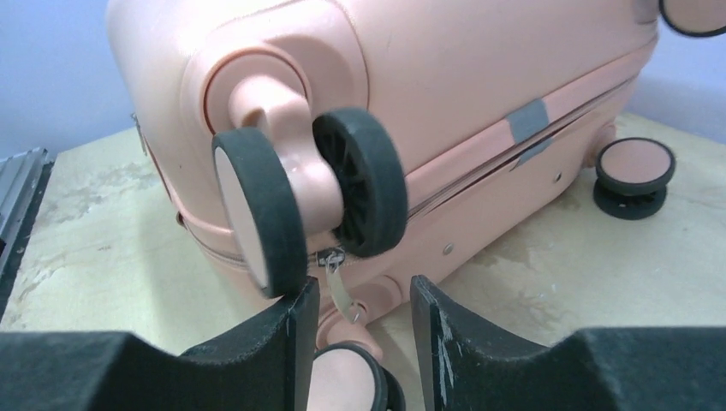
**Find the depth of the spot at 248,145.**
~11.2 centimetres

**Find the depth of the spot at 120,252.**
~41.8 centimetres

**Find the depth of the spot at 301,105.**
~12.9 centimetres

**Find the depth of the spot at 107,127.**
~67.4 centimetres

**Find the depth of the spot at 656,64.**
~40.1 centimetres

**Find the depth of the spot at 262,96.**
~13.2 centimetres

